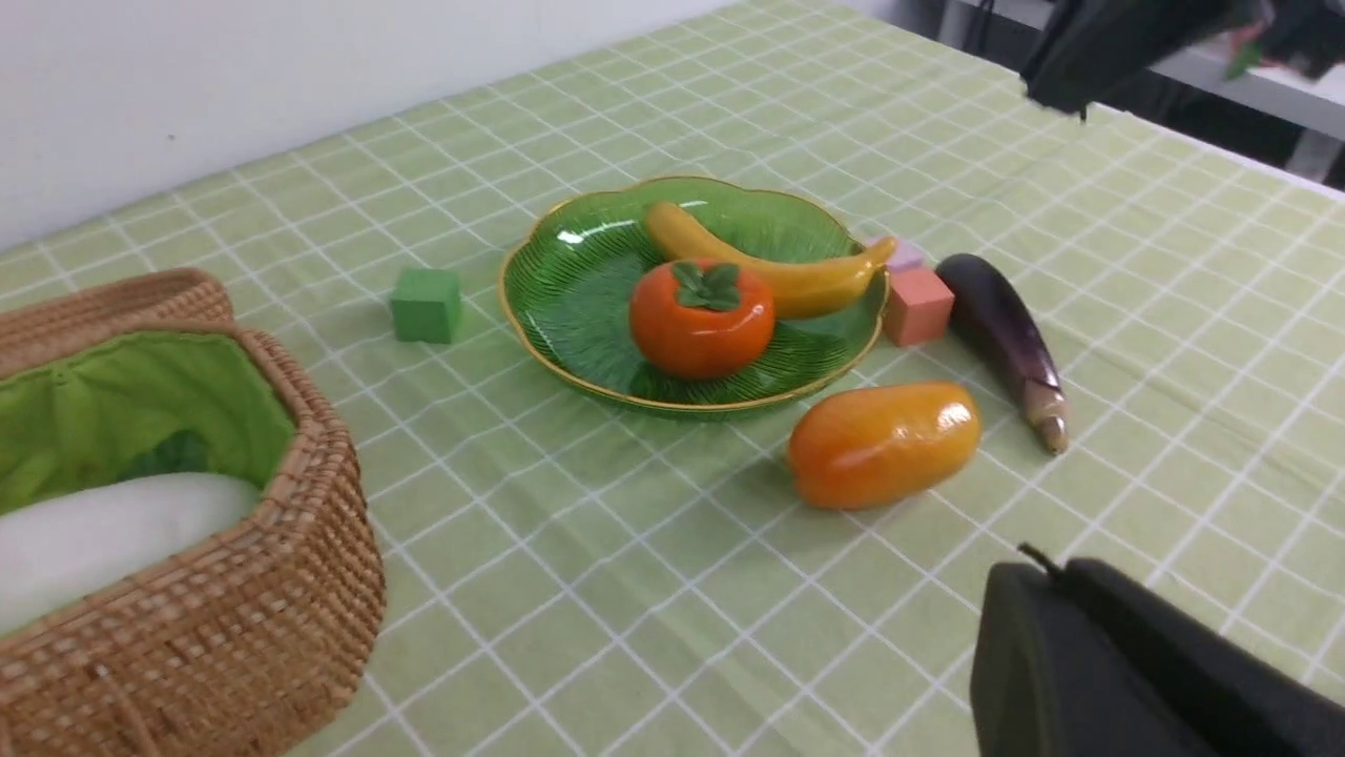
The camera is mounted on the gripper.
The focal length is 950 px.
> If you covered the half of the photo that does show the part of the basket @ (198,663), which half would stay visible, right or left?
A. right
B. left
A. right
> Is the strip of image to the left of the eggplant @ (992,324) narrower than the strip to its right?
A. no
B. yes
A. no
